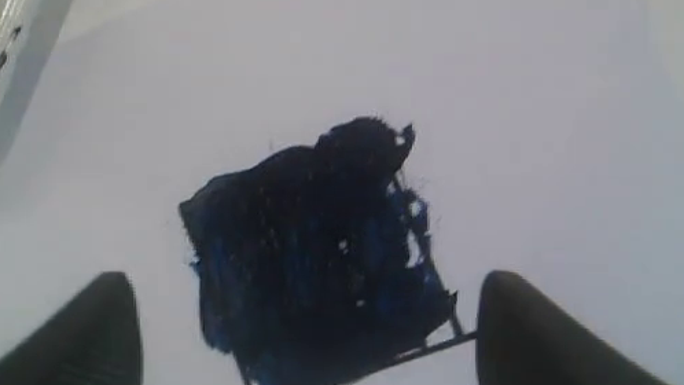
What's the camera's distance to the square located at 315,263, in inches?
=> 10.0 inches.
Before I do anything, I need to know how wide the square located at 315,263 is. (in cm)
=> 9.3 centimeters.
